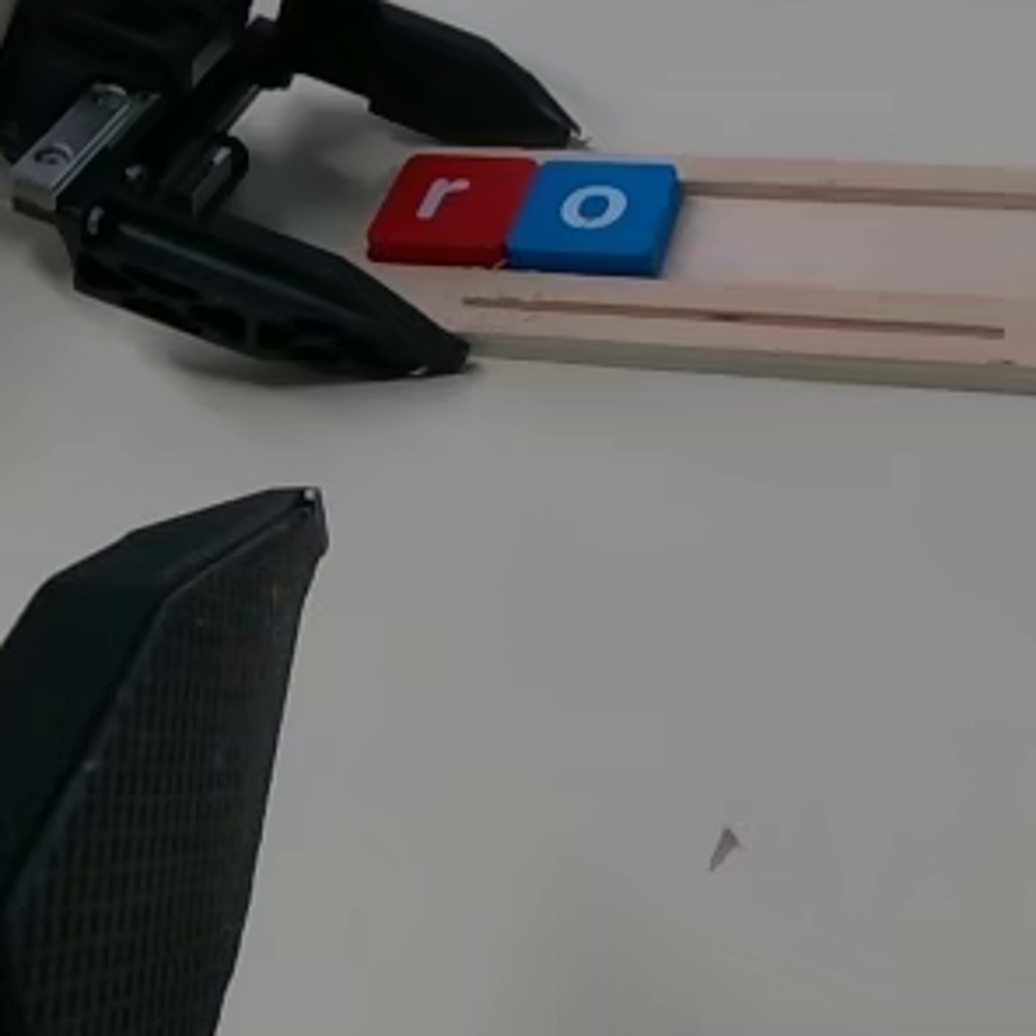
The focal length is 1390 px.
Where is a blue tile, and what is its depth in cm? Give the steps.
Pixel: (593, 211)
Endpoints: (521, 212), (675, 221)
Size in the image = √((675 − 521)² + (221 − 212)²) = 154 px
True size ≈ 3.2 cm
Depth = focal length × true size / size in the image = 1390 × 3.2 / 154 = 28.9 cm
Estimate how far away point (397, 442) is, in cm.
24.8
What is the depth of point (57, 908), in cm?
6.1
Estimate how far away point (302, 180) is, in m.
0.321
